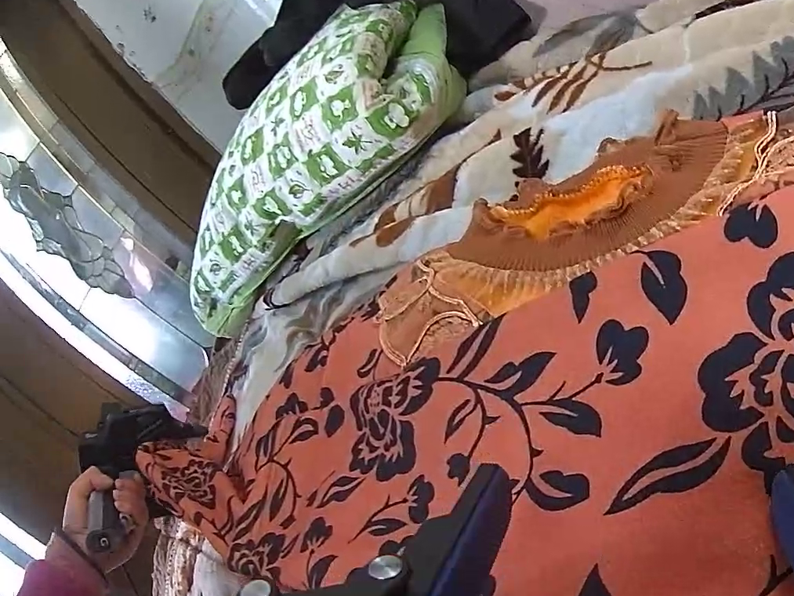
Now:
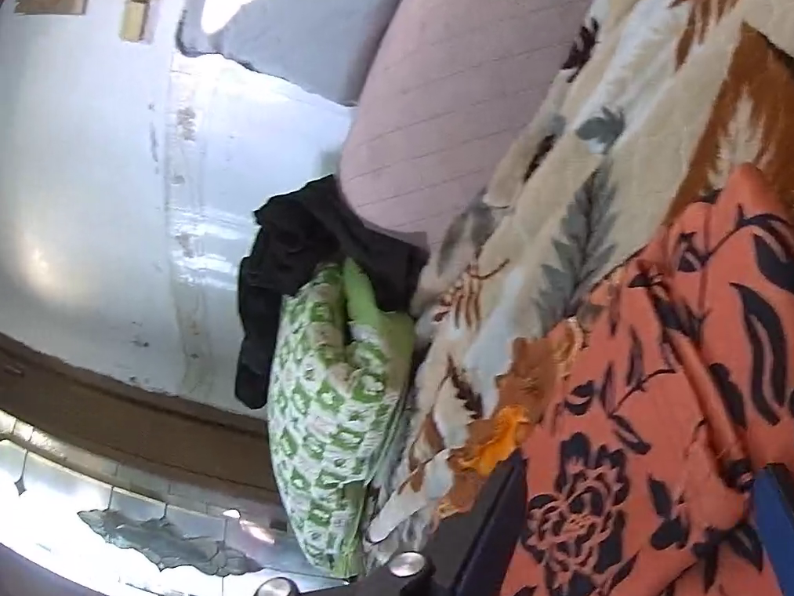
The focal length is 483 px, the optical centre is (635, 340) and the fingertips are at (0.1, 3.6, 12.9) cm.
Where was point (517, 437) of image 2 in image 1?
[625, 196]
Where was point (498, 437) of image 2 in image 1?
[584, 193]
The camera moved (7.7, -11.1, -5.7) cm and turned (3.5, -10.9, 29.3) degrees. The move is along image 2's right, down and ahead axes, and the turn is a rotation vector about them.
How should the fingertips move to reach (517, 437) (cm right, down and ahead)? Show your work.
In image 1: (625, 196)
Lens distortion: small
With the camera's turn undone = (625, 196) rotated by (-3.5, 10.9, -29.3) degrees = (652, 226)
Disparity in y = 226 − 437 = -211 px
Pixels from centre = 226 − 340 = -114 px
Depth = (focal length × move down − pixels from centre × move ahead) ÷ disparity = (483 × (-11.1) − (-114) × (-5.7)) ÷ (-211) = (-5361.3 − 649.8) ÷ (-211) = -6011.1 ÷ (-211) = 28.5 cm
Right of the camera ≈ -7.2 cm
Down from the camera ≈ 6.0 cm
Offset = (right, down, depth) − fingertips = (-7.2, 6.0, 28.5) − (0.1, 3.6, 12.9) = (-7.3, 2.4, 15.6) cm
Is that point where the fingertips would close? no
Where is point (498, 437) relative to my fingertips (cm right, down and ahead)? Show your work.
In image 1: (584, 193)
Lens distortion: small
With the camera's turn undone = (584, 193) rotated by (-3.5, 10.9, -29.3) degrees = (616, 245)
Disparity in y = 245 − 437 = -192 px
Pixels from centre = 245 − 340 = -95 px
Depth = (focal length × move down − pixels from centre × move ahead) ÷ disparity = (483 × (-11.1) − (-95) × (-5.7)) ÷ (-192) = (-5361.3 − 541.5) ÷ (-192) = -5902.8 ÷ (-192) = 30.7 cm
Right of the camera ≈ -9.2 cm
Down from the camera ≈ 6.4 cm
Offset = (right, down, depth) − fingertips = (-9.2, 6.4, 30.7) − (0.1, 3.6, 12.9) = (-9.3, 2.8, 17.8) cm
Is that point where the fingertips would close? no
